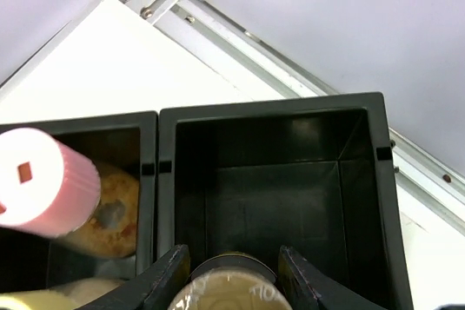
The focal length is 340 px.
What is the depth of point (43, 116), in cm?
28.9
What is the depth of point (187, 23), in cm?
31.6
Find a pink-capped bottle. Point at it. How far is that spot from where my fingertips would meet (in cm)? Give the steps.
Where the fingertips would meet: at (233, 254), depth ≈ 14.9 cm
Pink-capped bottle: at (33, 177), depth ≈ 15.4 cm
Ahead = object depth − fingertip depth = 15.4 − 14.9 = 0.5 cm
Right of the fingertips ≈ -9.1 cm
Down from the fingertips ≈ -3.4 cm
Total distance = √(ahead² + right² + down²) = √(0.5² + (-9.1)² + (-3.4)²) = 9.7 cm
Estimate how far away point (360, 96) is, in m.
0.178
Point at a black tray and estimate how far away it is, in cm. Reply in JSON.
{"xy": [270, 113], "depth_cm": 18.2}
